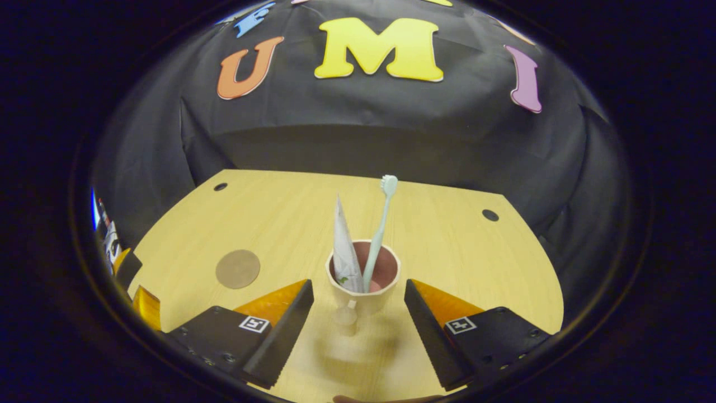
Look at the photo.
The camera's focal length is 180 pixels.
| depth of the spot at x=502, y=205 | 435 millimetres |
| distance camera to the desk located at x=447, y=252 | 301 millimetres |
| which nearer the spot at x=420, y=83 or the spot at x=412, y=276 | the spot at x=412, y=276 |
